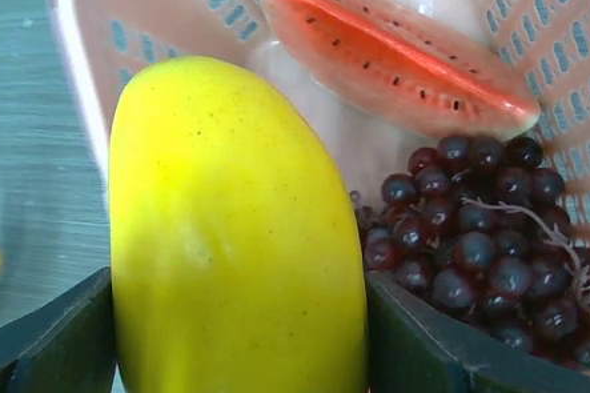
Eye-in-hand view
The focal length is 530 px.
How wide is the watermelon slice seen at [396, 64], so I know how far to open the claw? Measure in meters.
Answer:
0.061 meters
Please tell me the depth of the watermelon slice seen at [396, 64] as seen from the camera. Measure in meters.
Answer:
0.265 meters
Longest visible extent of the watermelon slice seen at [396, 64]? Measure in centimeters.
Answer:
15.2 centimeters
